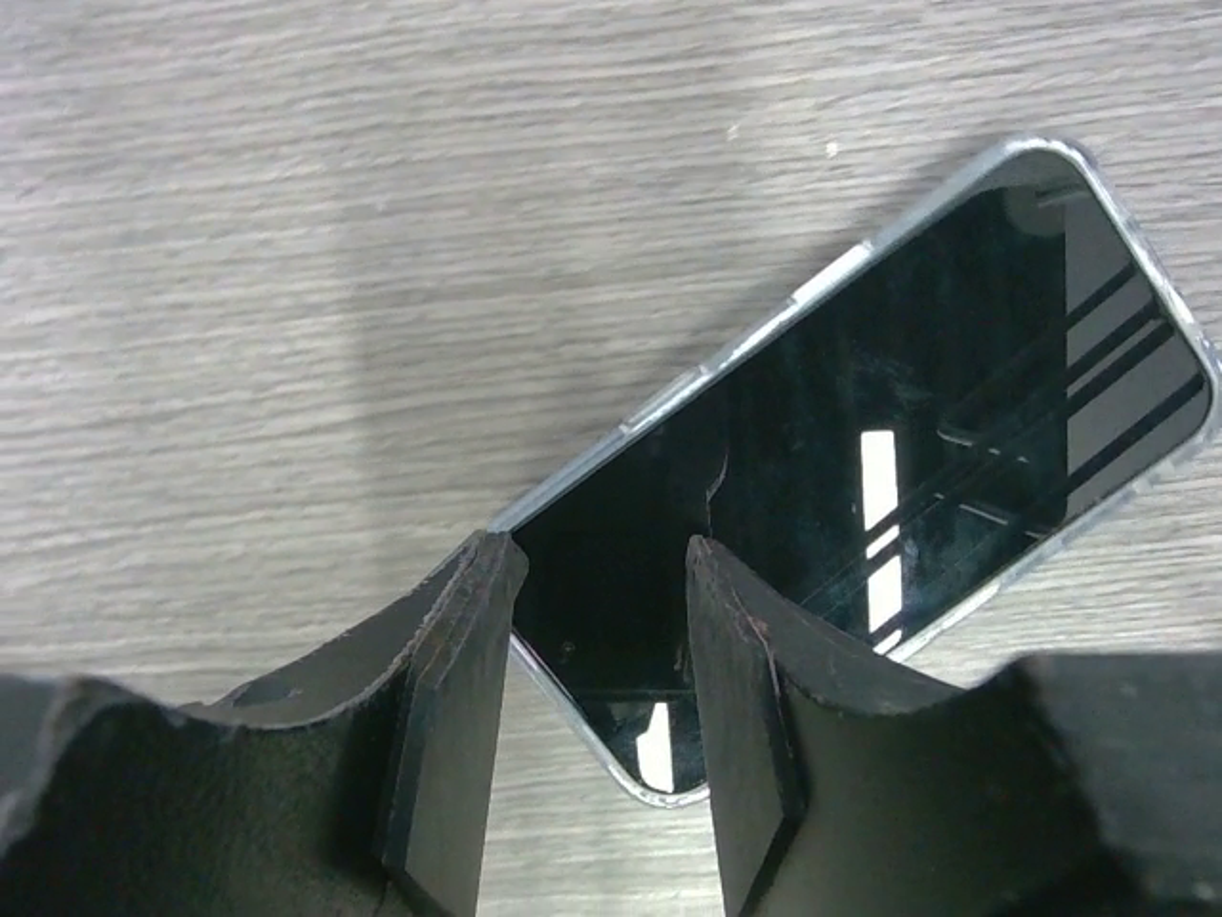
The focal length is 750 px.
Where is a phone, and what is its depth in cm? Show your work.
Pixel: (978, 381)
Edges: (549, 692), (1152, 255)
Size in the image = √((1152 - 549)² + (692 - 255)²) = 745 px
Actual size ≈ 15.6 cm
Depth = focal length · actual size / size in the image = 750 · 15.6 / 745 = 15.7 cm
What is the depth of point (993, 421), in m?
0.155
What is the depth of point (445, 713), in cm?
8.9
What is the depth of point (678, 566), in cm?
16.1
